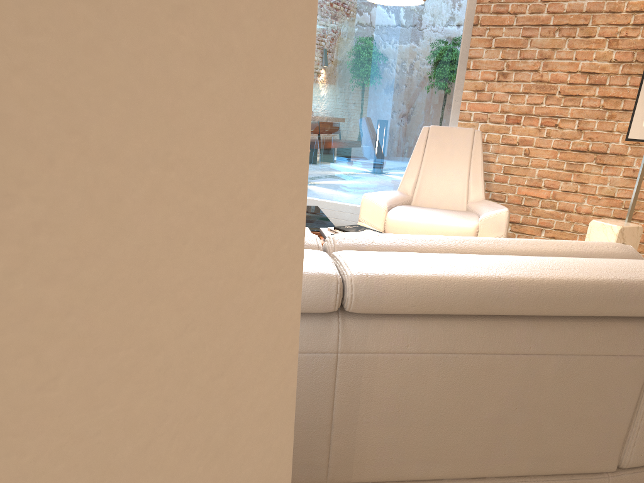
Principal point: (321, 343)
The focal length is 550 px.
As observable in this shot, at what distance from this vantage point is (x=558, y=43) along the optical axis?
155 inches

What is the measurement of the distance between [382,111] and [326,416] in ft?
14.0

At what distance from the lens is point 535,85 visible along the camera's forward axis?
4087 millimetres

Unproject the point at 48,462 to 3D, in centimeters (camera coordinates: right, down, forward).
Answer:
(-22, 10, 45)

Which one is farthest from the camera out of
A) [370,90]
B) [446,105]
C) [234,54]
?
[370,90]

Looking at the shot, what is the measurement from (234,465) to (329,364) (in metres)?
0.53

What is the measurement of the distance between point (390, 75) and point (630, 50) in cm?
183

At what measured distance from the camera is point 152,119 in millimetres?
448

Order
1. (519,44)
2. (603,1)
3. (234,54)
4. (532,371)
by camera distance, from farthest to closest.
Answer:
(519,44) → (603,1) → (532,371) → (234,54)

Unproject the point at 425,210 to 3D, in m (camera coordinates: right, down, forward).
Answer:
(0.73, -0.94, 3.88)

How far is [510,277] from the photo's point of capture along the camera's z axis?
3.93ft

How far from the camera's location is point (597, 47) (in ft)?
12.5

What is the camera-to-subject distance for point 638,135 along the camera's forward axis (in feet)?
12.6

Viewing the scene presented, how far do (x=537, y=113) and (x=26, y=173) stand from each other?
4.49m

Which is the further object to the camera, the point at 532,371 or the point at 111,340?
the point at 532,371

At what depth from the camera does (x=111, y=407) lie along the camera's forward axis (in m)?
0.49

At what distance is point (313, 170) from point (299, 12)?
197 inches

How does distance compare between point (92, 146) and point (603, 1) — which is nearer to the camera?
point (92, 146)

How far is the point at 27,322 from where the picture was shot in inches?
15.7

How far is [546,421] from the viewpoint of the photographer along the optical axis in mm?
1357

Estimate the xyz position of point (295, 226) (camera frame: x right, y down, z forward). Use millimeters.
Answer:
(-33, -143, 668)

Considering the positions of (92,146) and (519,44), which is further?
(519,44)

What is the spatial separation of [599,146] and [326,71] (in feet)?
8.07
